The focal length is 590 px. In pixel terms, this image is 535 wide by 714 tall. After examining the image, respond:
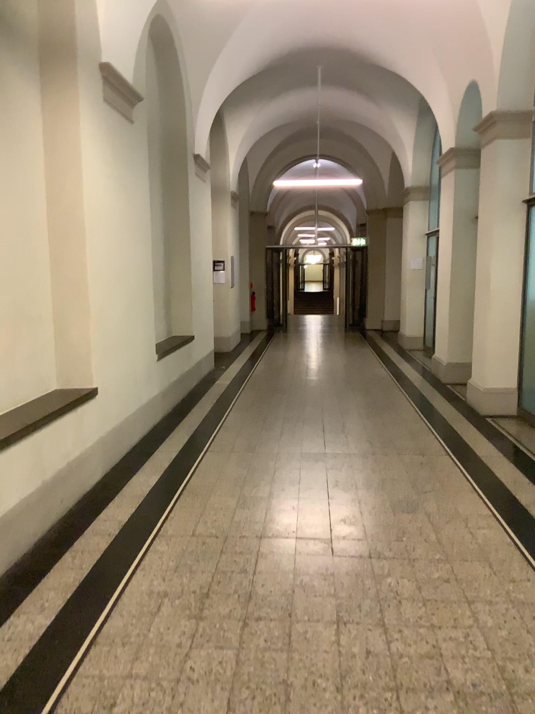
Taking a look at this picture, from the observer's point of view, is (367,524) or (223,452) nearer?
(367,524)

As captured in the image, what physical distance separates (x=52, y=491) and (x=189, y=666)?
1.71 meters

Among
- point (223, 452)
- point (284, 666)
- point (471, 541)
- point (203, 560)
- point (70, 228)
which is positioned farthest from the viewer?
point (223, 452)

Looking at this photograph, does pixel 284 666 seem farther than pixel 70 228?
No

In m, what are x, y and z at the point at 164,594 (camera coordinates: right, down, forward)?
(-0.48, 1.15, 2.78)

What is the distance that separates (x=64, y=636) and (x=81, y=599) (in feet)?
0.89

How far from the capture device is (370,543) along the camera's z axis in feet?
10.7

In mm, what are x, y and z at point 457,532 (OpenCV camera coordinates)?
(1095, 1054, 3408)

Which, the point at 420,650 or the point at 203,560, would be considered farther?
the point at 203,560

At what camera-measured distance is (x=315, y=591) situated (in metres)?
2.79

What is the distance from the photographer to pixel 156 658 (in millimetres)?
2320

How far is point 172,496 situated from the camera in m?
3.97

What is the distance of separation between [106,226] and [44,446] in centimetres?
182

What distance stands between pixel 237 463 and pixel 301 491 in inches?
29.5

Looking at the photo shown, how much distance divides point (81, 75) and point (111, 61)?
1.85 ft

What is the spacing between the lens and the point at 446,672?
2232 millimetres

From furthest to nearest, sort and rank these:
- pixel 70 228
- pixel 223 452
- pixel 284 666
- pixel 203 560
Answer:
pixel 223 452 → pixel 70 228 → pixel 203 560 → pixel 284 666

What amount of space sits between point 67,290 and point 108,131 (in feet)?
4.33

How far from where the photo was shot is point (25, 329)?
12.3 ft

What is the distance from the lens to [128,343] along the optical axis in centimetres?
492

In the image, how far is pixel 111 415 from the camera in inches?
181

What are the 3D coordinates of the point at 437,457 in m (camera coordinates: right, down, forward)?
(1.36, 0.86, 4.70)

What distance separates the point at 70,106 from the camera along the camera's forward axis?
13.5ft
